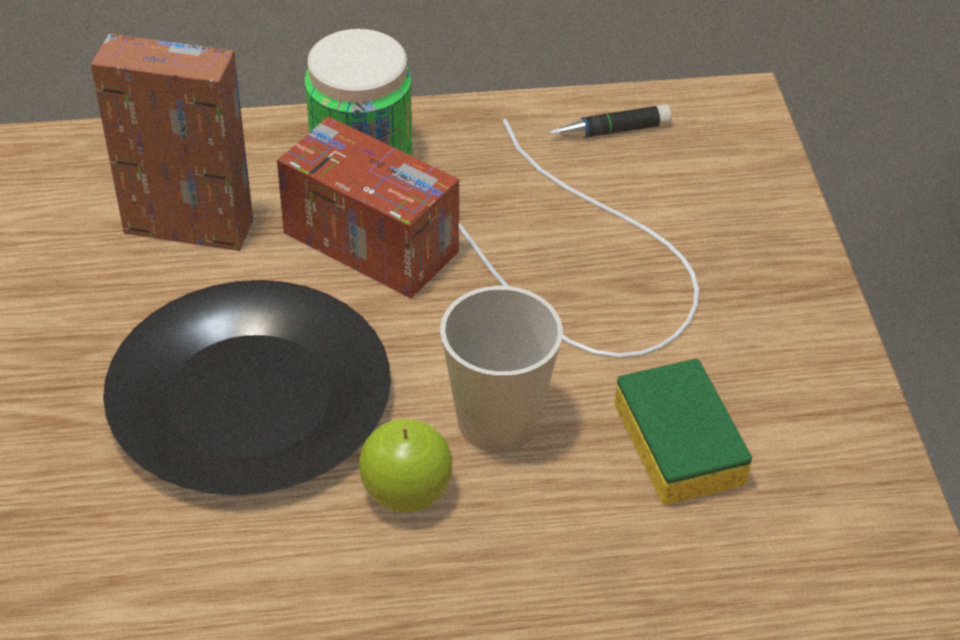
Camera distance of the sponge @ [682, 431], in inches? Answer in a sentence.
That's 42.6 inches.
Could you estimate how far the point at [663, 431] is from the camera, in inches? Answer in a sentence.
It's roughly 42.6 inches from the lens.
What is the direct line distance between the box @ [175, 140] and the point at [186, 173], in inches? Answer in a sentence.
I'd say 1.2 inches.
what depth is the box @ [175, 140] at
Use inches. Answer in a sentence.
The box @ [175, 140] sits about 45.8 inches away.
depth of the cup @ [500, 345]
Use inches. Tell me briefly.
Around 43.8 inches.
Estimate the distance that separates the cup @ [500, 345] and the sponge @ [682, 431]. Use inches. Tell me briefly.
Close to 5.4 inches.
